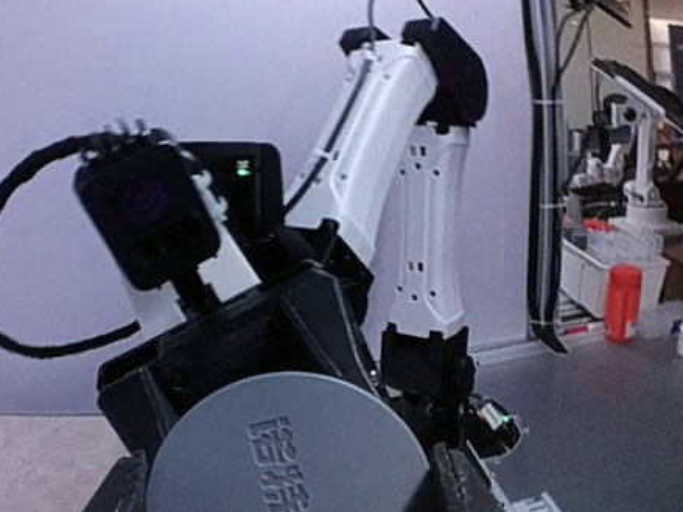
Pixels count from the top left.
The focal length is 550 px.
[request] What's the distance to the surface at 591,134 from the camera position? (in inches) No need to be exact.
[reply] The camera is 29in from the surface at 591,134.
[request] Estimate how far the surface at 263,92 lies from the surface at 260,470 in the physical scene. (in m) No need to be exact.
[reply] Close to 0.63m.
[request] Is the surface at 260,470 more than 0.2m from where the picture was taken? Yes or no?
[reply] no
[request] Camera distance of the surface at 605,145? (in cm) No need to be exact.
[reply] It's about 78cm away.
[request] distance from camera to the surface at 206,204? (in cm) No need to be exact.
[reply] Looks like 18cm.
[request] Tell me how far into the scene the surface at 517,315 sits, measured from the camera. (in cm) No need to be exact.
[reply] 81cm.
